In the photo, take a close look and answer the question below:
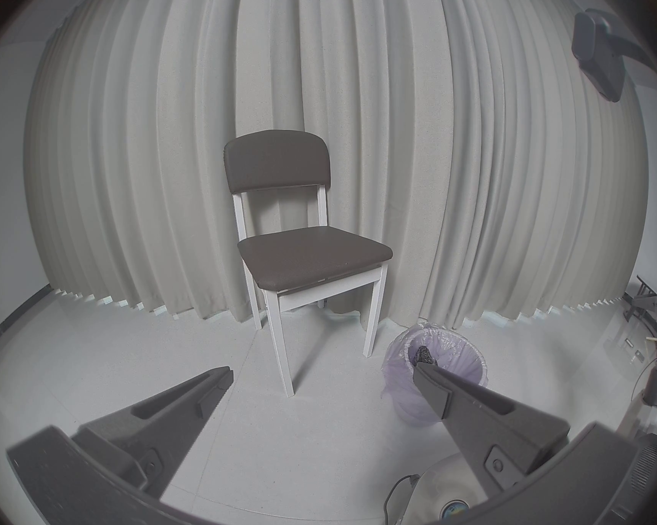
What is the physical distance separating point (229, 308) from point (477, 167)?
116.2 centimetres

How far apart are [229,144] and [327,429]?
0.933 m

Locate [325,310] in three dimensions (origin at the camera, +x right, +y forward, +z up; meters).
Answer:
(-0.017, 0.995, -0.247)

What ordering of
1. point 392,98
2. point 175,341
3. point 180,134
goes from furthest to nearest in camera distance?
1. point 175,341
2. point 180,134
3. point 392,98

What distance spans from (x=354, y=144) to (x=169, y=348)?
1124mm

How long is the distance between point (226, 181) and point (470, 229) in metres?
0.917

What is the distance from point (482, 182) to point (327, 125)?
594 millimetres

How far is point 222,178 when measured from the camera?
2.053 ft

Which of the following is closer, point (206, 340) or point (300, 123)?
point (300, 123)

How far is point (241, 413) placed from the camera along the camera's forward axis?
0.484 meters

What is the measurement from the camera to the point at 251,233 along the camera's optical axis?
31.32 inches

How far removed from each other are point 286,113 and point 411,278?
2.661 feet

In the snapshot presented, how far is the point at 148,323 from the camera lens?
2.580 feet

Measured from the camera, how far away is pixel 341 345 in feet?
2.550

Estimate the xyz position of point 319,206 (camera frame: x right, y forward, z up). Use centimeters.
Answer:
(-3.7, 81.1, 23.5)

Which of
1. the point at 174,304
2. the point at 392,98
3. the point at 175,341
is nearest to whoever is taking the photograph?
the point at 392,98

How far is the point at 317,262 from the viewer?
45.3cm

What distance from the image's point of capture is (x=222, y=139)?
0.581 m

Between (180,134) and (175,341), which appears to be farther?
(175,341)

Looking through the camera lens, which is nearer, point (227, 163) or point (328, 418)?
point (328, 418)

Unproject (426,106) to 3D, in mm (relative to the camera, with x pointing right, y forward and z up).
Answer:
(340, 537, 540)

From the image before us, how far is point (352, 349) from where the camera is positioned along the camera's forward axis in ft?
2.494

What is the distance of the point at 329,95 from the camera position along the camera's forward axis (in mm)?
584
